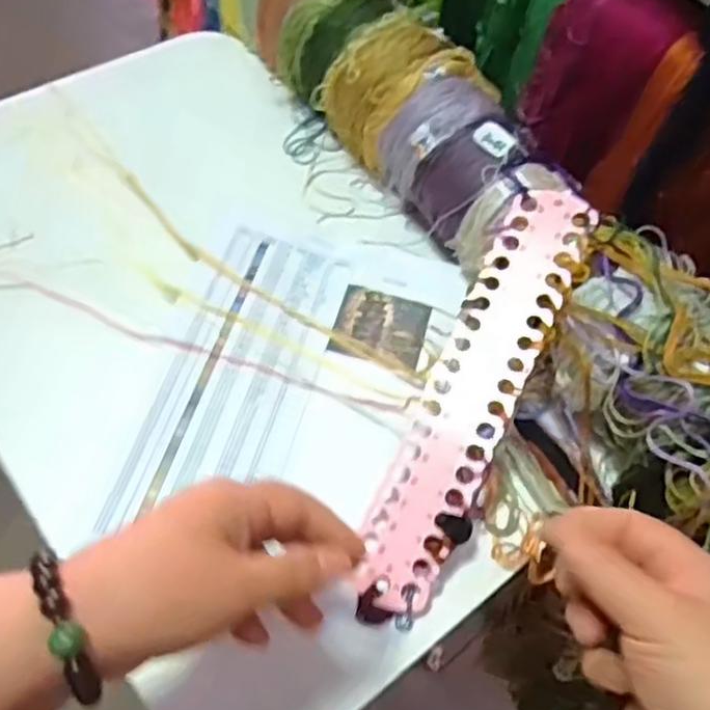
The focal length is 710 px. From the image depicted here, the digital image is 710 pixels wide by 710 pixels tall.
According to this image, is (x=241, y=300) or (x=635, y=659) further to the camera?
(x=241, y=300)

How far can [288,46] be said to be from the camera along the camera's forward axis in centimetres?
63.9

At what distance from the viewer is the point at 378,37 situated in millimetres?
585

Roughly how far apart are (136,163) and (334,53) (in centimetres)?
19.0

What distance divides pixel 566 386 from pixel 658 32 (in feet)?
0.993

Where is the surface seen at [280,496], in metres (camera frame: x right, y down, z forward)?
(-0.035, 0.067, 0.330)

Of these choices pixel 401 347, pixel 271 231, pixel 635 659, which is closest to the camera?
pixel 635 659

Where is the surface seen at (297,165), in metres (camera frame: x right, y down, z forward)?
(-0.052, -0.170, 0.637)

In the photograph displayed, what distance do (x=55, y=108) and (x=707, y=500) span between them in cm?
60.0

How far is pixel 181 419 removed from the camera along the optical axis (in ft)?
1.595

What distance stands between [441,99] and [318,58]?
130mm

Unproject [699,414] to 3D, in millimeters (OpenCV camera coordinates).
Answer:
(202, 35, 414)

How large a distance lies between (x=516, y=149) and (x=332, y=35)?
20.0 cm

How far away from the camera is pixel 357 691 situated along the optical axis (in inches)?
15.76

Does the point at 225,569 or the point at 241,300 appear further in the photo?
the point at 241,300

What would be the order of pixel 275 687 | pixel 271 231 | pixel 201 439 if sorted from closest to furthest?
pixel 275 687 → pixel 201 439 → pixel 271 231

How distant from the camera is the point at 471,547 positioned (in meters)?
0.454

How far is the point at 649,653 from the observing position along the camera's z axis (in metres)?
0.268

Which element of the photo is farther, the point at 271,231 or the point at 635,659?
the point at 271,231

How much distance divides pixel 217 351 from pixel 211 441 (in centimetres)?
7.2

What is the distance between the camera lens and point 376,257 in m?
0.579

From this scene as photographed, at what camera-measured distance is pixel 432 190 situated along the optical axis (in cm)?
55.2

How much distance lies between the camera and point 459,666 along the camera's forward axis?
1.217 metres
